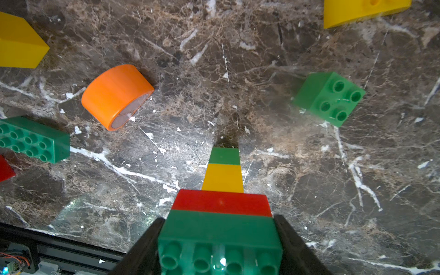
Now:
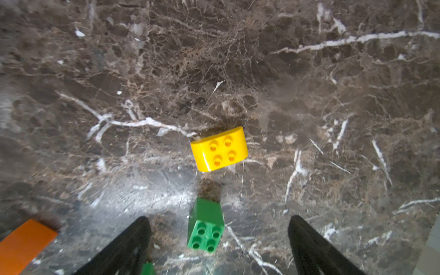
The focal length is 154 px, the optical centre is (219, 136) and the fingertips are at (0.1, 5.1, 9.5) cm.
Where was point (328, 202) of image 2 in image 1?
out of view
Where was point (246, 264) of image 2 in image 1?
[340, 181]
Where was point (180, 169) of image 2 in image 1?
[300, 26]
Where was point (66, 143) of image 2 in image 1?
out of view
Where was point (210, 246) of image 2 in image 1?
[342, 113]
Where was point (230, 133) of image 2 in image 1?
out of view
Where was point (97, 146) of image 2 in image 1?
out of view
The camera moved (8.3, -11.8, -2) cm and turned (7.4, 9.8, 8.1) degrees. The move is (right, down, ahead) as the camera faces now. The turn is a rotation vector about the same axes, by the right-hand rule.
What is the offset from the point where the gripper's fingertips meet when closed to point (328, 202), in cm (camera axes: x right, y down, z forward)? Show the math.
In image 1: out of view, so can't triangulate
Estimated depth: about 22.4 cm
Right of the camera: about 15.9 cm
Down from the camera: about 8.9 cm
Offset = (right, down, depth) - fingertips = (15.9, 8.9, 22.4) - (0.1, 5.1, 9.5) = (15.8, 3.8, 12.9) cm
Between the fingers? no
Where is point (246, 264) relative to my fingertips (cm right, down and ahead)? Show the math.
In image 1: (340, 181)
Lens distortion: small, but non-square pixels can throw off triangulation
Estimated depth: about 22.6 cm
Right of the camera: about 4.0 cm
Down from the camera: about 17.5 cm
Offset = (right, down, depth) - fingertips = (4.0, 17.5, 22.6) - (0.1, 5.1, 9.5) = (3.9, 12.4, 13.1) cm
Between the fingers? no
